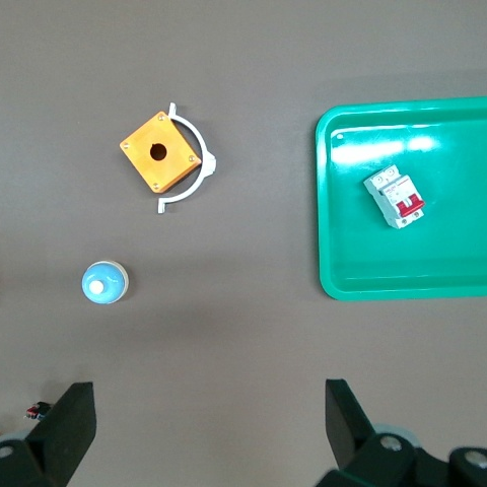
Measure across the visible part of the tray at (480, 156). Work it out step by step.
True size ≈ 26.3 cm
Edges: (435, 100), (442, 297)
Size in the image = √((442 - 435)² + (297 - 100)²) = 197 px
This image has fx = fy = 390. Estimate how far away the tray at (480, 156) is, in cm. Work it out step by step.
Distance = focal length · true size / size in the image = 390 · 26.3 / 197 = 52.1 cm
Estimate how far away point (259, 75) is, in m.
0.538
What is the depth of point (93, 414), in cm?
14.8
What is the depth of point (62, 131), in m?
0.563
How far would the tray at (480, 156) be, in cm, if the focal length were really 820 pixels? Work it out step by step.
Distance = focal length · true size / size in the image = 820 · 26.3 / 197 = 109.5 cm
